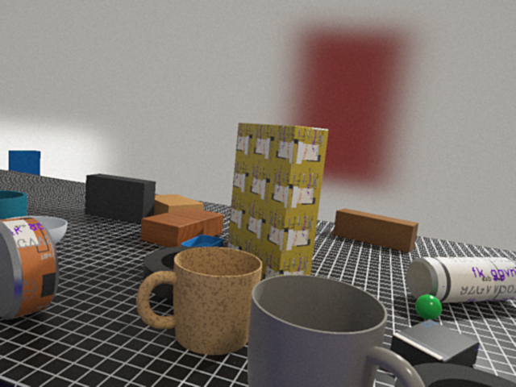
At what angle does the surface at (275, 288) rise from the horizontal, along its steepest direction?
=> 90°.
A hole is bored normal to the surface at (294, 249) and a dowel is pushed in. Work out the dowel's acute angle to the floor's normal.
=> 90°.
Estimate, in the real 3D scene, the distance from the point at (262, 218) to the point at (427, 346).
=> 23 centimeters.
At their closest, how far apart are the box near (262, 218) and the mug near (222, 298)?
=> 9 centimeters.
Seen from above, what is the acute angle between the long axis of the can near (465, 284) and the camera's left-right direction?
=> 16°.
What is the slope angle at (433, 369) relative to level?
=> 0°.
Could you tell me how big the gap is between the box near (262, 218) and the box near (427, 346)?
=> 14 centimeters.
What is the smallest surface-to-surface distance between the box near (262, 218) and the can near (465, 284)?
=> 12 centimeters.
